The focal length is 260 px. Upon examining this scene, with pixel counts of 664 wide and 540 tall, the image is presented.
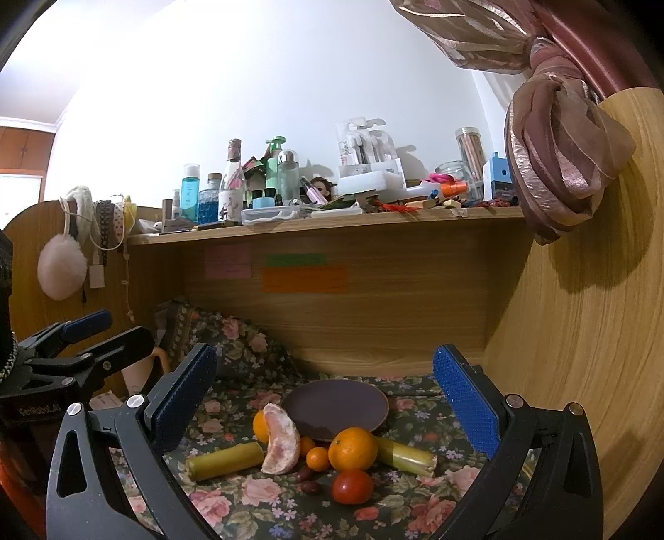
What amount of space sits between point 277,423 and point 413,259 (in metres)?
0.404

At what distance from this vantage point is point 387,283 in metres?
0.536

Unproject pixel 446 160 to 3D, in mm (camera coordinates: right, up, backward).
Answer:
(271, 257, -487)

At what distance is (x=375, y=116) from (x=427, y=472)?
0.677 metres

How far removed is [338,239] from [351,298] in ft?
0.428

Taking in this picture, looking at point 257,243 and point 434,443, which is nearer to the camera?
point 434,443

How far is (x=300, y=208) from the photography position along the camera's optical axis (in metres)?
0.352

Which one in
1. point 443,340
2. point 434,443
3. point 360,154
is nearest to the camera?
point 434,443

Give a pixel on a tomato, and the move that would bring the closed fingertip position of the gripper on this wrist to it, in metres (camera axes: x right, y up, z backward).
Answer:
(352, 486), offset (0.028, -0.193, -0.078)

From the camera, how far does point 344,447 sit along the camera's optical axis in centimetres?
26.0

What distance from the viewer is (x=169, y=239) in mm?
401

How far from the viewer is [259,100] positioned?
56.7 centimetres

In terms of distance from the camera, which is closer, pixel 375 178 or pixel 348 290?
pixel 375 178

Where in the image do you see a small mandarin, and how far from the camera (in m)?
(317, 457), 0.273 m

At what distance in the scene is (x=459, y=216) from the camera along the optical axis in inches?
11.39

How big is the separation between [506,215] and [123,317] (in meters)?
0.724

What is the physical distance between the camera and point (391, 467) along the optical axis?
26.6 centimetres

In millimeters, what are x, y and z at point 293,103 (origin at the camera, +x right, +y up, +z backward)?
(-83, 440, -549)

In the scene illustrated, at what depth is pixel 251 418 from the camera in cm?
40.1

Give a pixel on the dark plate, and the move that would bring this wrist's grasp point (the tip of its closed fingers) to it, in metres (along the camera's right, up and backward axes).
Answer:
[336,404], offset (0.019, -0.208, -0.311)
